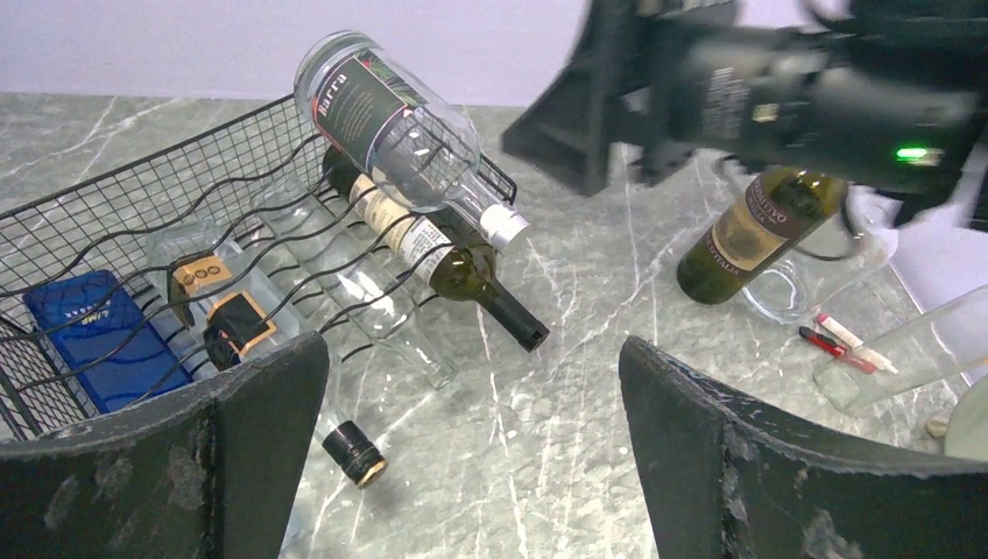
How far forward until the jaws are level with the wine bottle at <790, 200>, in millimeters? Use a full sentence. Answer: In the gripper's forward direction, the gap from the tips to the wine bottle at <790, 200> measures 265mm.
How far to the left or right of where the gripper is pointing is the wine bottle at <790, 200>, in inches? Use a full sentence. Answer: The left-right offset of the wine bottle at <790, 200> with respect to the end effector is 10.8in right.
